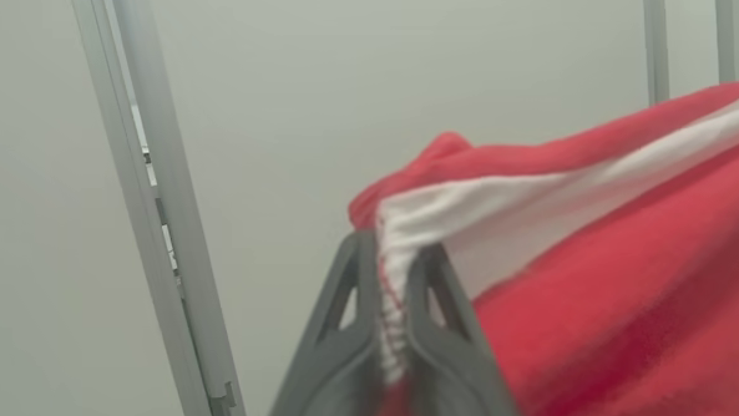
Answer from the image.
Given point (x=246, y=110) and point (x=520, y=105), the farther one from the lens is point (x=520, y=105).
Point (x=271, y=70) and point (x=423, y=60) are 25.9 cm apart.
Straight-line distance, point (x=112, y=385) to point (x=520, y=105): 76.9 cm.
